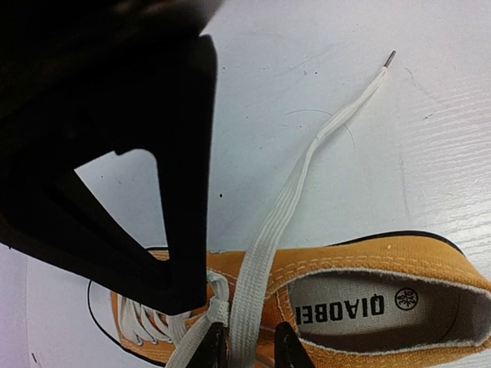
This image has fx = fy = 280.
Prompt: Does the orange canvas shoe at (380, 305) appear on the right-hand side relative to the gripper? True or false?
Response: True

